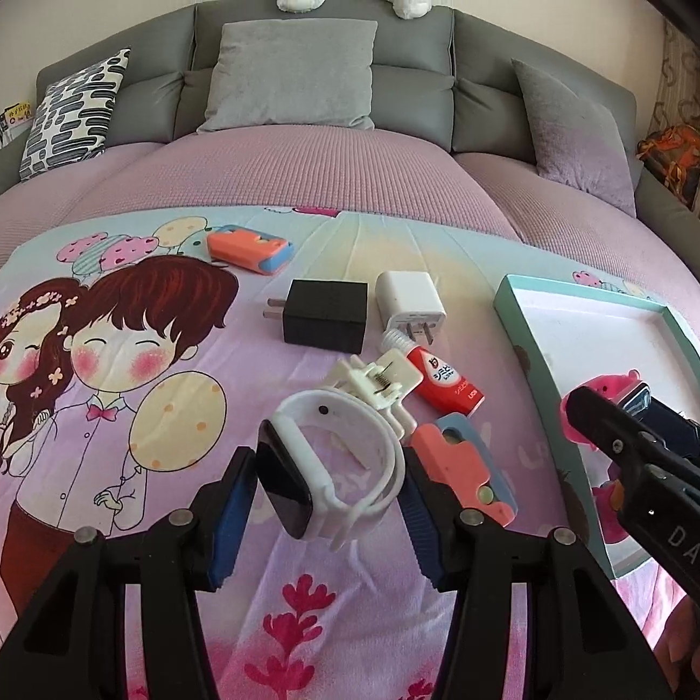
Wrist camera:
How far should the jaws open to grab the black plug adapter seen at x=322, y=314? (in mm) 44 millimeters
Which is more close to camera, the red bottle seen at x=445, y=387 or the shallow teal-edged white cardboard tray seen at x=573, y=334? the red bottle
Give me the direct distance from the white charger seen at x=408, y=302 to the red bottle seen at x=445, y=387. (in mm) 65 millimeters
